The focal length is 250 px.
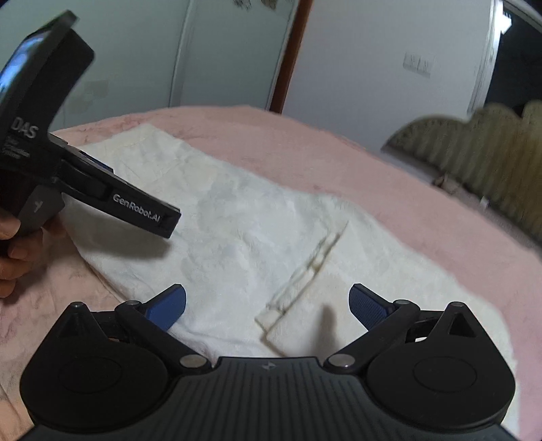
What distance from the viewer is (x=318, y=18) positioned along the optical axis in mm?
1179

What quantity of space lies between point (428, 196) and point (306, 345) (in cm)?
59.7

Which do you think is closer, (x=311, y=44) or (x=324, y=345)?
(x=324, y=345)

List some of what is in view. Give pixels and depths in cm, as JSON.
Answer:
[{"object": "pink cover", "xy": [407, 190], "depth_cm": 55.1}]

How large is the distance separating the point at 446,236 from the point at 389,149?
3.585 feet

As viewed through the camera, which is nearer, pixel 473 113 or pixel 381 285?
pixel 381 285

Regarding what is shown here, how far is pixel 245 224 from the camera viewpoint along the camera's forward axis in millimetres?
238

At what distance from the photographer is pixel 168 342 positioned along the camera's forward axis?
66mm

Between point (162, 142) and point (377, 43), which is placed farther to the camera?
point (377, 43)

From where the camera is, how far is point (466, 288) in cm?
29.4

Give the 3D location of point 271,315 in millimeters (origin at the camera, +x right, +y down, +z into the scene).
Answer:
(0, 55, 161)

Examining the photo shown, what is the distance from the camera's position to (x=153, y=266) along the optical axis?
0.558 ft

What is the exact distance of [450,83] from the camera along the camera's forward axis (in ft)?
3.186

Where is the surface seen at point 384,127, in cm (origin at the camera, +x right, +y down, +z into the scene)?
(66.1, -60.8, 129.0)

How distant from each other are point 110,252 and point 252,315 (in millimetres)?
120

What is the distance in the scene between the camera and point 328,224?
10.59 inches

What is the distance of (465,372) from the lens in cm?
4.2

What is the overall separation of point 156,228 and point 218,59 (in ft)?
3.729
